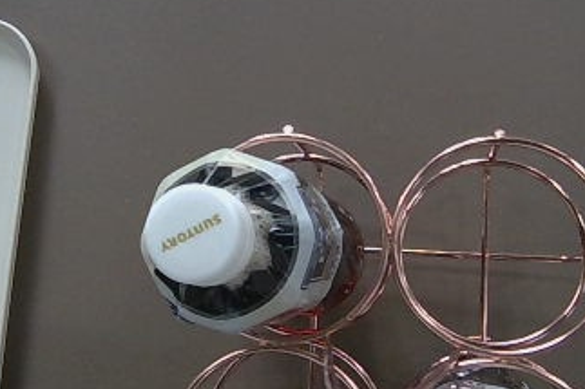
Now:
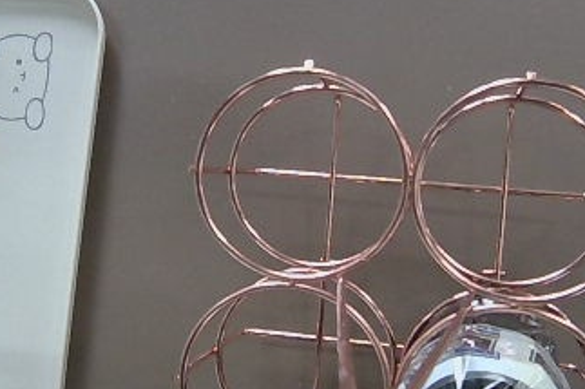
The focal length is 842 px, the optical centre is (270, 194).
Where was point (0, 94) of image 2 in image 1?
out of view
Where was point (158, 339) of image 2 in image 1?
[92, 381]
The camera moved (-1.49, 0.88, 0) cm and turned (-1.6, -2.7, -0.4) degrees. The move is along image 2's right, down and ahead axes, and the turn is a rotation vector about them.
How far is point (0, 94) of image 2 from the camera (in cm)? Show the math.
Match in image 1: out of view, so can't triangulate
Depth ≈ 50.9 cm
